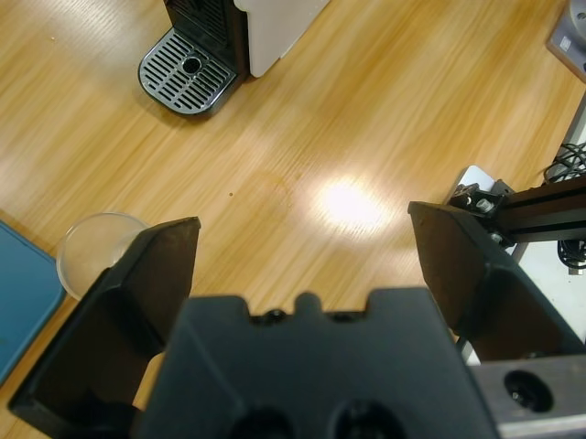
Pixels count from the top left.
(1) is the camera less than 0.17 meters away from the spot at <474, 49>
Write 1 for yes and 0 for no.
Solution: 0
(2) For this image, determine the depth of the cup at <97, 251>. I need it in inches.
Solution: Approximately 8.2 inches.
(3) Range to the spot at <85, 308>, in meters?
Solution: That's 0.066 meters.
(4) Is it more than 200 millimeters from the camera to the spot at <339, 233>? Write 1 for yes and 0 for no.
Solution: 1
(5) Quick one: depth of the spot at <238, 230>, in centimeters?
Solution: The camera is 30.3 centimeters from the spot at <238, 230>.
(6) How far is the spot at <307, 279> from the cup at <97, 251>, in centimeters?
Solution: Approximately 19.8 centimeters.
